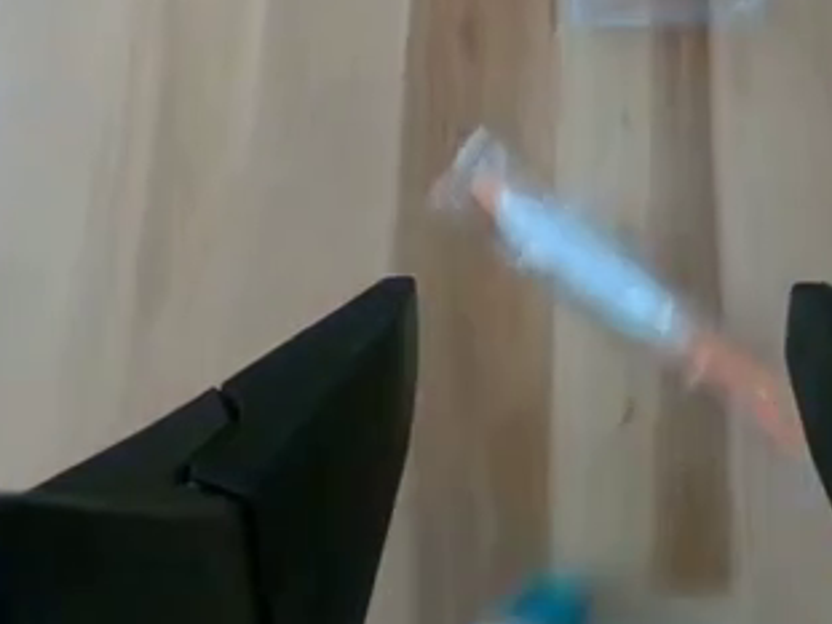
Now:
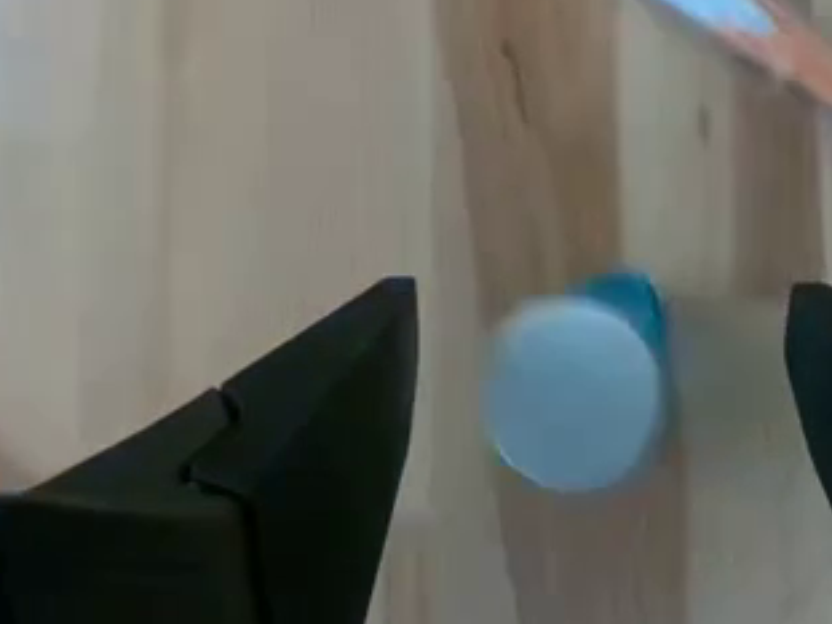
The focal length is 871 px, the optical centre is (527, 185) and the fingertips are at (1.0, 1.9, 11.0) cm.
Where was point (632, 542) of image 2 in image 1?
out of view
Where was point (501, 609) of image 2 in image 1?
out of view
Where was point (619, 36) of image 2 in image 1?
[555, 337]
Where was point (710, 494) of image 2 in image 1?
out of view
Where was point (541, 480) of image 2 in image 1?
out of view
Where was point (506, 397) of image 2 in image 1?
out of view
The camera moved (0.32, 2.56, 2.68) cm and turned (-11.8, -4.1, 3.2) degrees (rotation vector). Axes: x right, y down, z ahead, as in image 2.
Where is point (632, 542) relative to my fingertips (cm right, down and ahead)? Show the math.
Match in image 1: out of view, so can't triangulate
Estimated depth ≈ 19.2 cm
Right of the camera = (x − centre x) × depth / focal length = (632 − 527) × 19.2 / 871 = 2.3 cm
Down from the camera = (y − centre y) × depth / focal length = (542 − 185) × 19.2 / 871 = 7.9 cm
Offset = (right, down, depth) − fingertips = (2.3, 7.9, 19.2) − (1.0, 1.9, 11.0) = (1.3, 6.0, 8.2) cm
Between the fingers? no
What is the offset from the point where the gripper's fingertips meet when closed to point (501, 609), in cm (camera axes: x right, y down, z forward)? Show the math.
Match in image 1: out of view, so can't triangulate
Estimated depth ≈ 19.4 cm
Right of the camera = (x − centre x) × depth / focal length = (501 − 527) × 19.4 / 871 = -0.6 cm
Down from the camera = (y − centre y) × depth / focal length = (609 − 185) × 19.4 / 871 = 9.4 cm
Offset = (right, down, depth) − fingertips = (-0.6, 9.4, 19.4) − (1.0, 1.9, 11.0) = (-1.6, 7.5, 8.4) cm
Between the fingers? no
